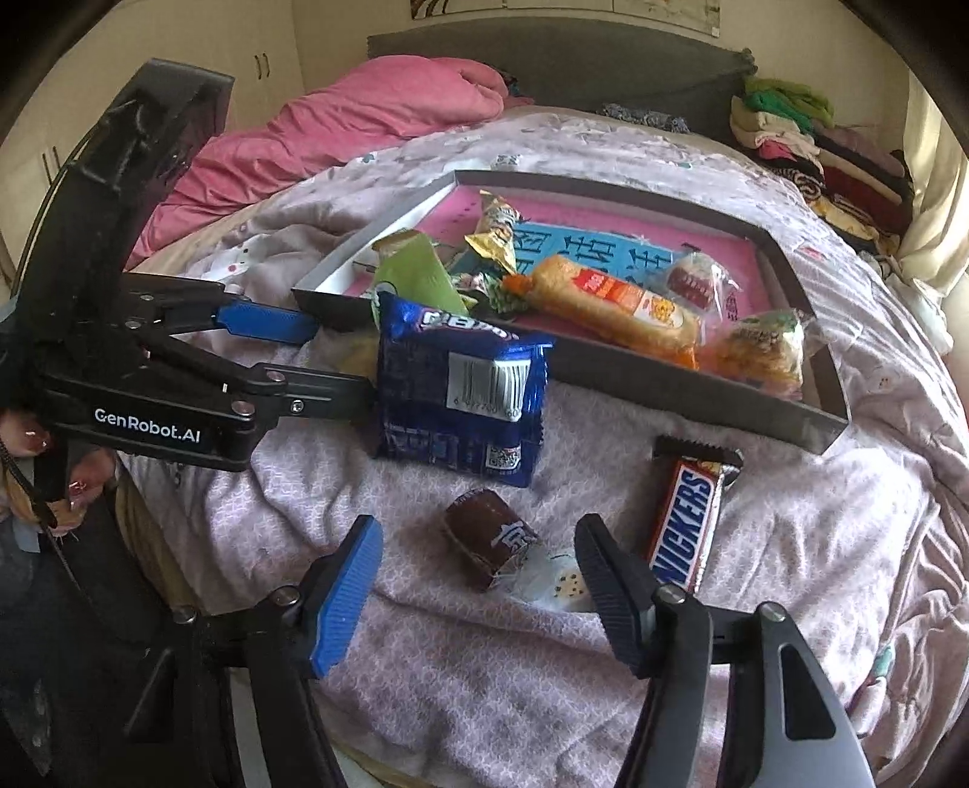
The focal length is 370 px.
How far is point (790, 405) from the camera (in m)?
0.114
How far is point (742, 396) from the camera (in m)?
0.123
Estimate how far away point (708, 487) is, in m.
0.121
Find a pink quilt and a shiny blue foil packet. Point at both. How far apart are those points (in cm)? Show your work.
Pink quilt: at (243, 171), depth ≈ 46.5 cm
Shiny blue foil packet: at (459, 384), depth ≈ 12.8 cm
Gap in the image plane ≈ 62.8 cm
Depth gap = 46.5 − 12.8 = 33.7 cm
Total distance = √(gap in the image plane² + depth gap²) = √(62.8² + 33.7²) = 71.3 cm
